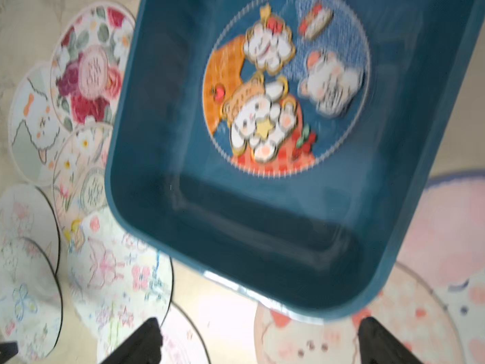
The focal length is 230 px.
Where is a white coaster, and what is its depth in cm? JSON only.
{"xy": [26, 294], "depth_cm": 37.5}
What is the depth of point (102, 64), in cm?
32.0
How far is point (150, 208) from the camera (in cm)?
24.0
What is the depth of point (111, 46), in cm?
31.4
